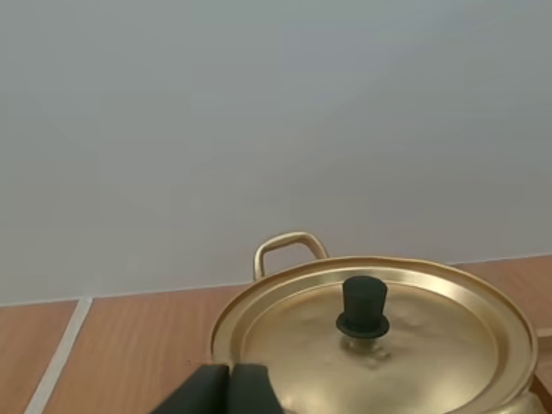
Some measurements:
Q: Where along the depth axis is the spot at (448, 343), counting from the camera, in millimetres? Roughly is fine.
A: 272 millimeters
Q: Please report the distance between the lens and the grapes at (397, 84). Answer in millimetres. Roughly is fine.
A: not found
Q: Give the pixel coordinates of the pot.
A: (396, 381)
